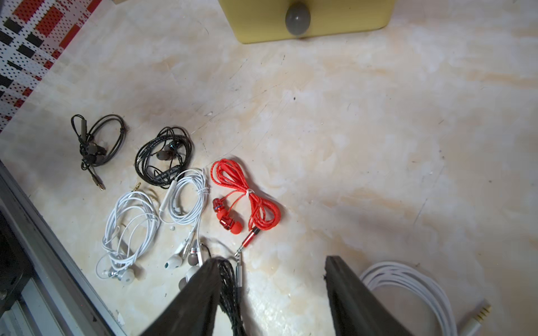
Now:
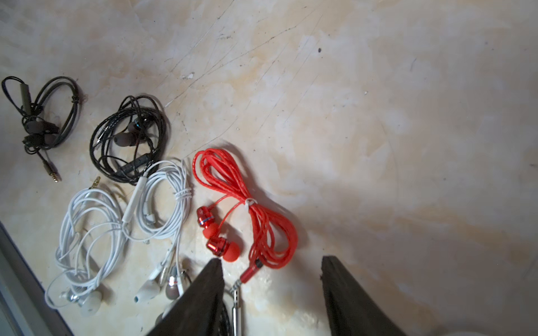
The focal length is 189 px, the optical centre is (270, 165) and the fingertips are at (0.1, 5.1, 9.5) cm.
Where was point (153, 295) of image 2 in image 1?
[178, 264]
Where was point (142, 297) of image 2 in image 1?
[171, 263]
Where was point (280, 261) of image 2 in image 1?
[269, 224]
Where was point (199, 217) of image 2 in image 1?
[214, 205]
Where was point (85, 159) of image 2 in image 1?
[126, 172]
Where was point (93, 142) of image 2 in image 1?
[137, 158]
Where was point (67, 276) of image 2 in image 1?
[110, 256]
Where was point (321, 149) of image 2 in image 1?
[295, 158]
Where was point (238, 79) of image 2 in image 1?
[243, 116]
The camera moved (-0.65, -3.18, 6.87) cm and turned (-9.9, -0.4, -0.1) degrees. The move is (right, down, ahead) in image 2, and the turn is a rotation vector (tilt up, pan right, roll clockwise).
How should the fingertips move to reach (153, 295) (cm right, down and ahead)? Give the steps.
In image 1: (178, 264)
Lens distortion: small
Without the rotation = (178, 264) rotated by (9.9, 0.4, 0.1) degrees = (186, 225)
Shift in y = 225 - 295 = -70 px
Pixels from centre = 225 - 165 = 60 px
Depth = (focal length * move down - pixels from centre * move ahead) / shift = (189 * (-3.18) - 60 * 6.87) / (-70) = (-601.02 - 412.2) / (-70) = -1013.22 / (-70) = 14.5 cm
Right of the camera ~ -9.1 cm
Down from the camera ~ 9.4 cm
From the fingertips = (right, down, depth) - fingertips = (-9.1, 9.4, 14.5) - (0.1, 5.1, 9.5) = (-9.2, 4.3, 5.0) cm
If I closed now, would that point be between the fingertips? no
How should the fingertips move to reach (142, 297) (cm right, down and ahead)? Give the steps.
In image 1: (171, 263)
Lens distortion: small
Without the rotation = (171, 263) rotated by (9.9, 0.4, 0.1) degrees = (179, 224)
Shift in y = 224 - 297 = -73 px
Pixels from centre = 224 - 165 = 59 px
Depth = (focal length * move down - pixels from centre * move ahead) / shift = (189 * (-3.18) - 59 * 6.87) / (-73) = (-601.02 - 405.33) / (-73) = -1006.35 / (-73) = 13.8 cm
Right of the camera ~ -9.4 cm
Down from the camera ~ 9.0 cm
From the fingertips = (right, down, depth) - fingertips = (-9.4, 9.0, 13.8) - (0.1, 5.1, 9.5) = (-9.5, 3.9, 4.3) cm
If I closed now, would that point be between the fingertips? no
